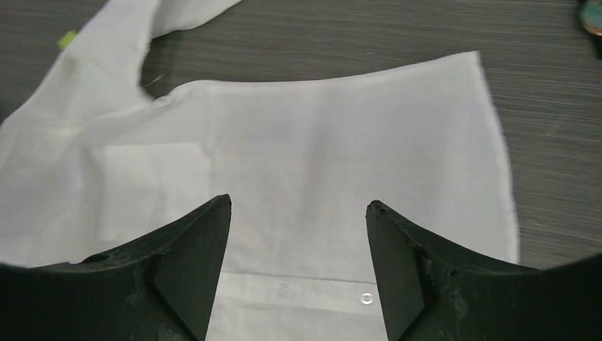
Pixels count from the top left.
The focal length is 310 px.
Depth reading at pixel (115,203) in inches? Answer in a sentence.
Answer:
Measured from the camera, pixel (115,203) is 12.8 in away.
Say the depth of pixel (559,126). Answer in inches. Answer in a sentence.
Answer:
Pixel (559,126) lies at roughly 11.4 in from the camera.
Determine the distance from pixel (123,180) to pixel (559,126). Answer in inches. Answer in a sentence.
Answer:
The Euclidean distance from pixel (123,180) to pixel (559,126) measures 17.7 in.
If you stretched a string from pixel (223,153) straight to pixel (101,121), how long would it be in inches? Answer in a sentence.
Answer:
The 3D distance between pixel (223,153) and pixel (101,121) comes to 6.5 in.
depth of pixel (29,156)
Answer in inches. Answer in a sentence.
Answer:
Along the camera's viewing axis, pixel (29,156) is 14.4 in out.
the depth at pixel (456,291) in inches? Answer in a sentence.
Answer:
From where the picture was taken, pixel (456,291) is about 2.5 in away.
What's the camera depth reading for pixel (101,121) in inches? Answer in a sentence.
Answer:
Seen from the camera, pixel (101,121) lies at a depth of 14.5 in.
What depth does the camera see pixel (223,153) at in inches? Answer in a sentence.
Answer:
The distance from the camera to pixel (223,153) is 13.5 in.
